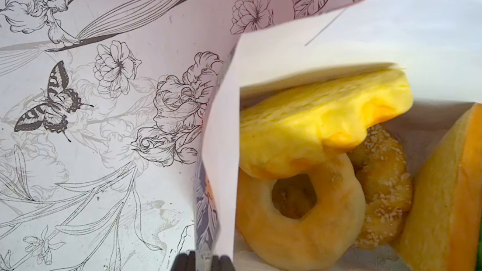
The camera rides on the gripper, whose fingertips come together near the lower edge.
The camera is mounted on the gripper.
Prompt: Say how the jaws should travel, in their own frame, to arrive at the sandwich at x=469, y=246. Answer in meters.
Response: Move 0.150 m right, 0.056 m down and 0.053 m forward.

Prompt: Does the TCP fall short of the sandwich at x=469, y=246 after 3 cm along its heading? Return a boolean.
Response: true

